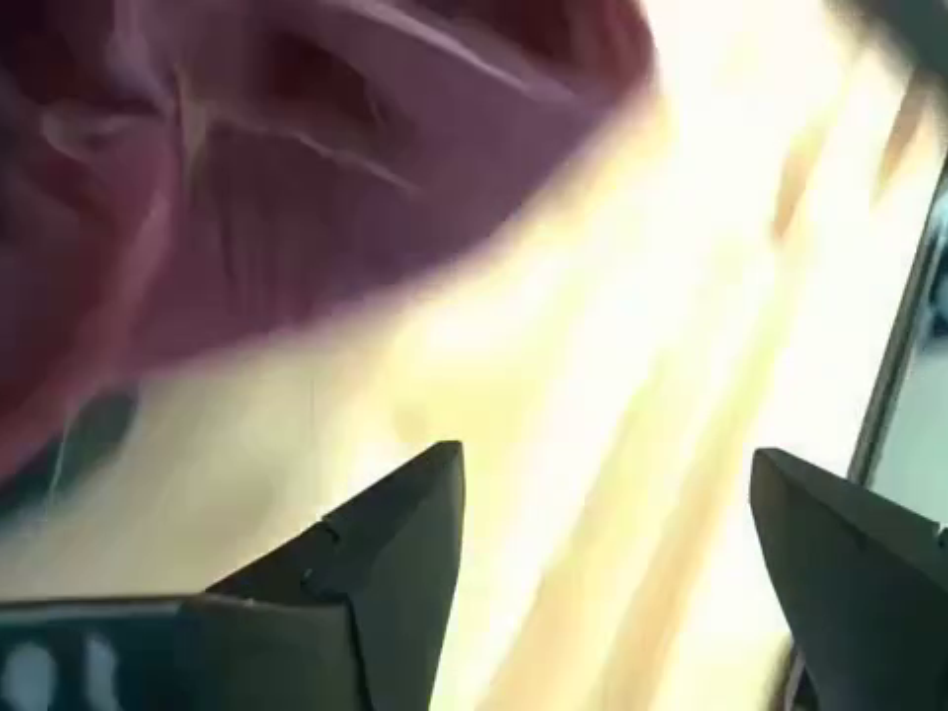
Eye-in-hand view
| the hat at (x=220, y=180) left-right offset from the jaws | 13.4 centimetres to the left. |
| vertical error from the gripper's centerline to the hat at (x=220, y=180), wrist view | 3.8 centimetres up. |
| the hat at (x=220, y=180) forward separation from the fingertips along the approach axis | 14.4 centimetres. |
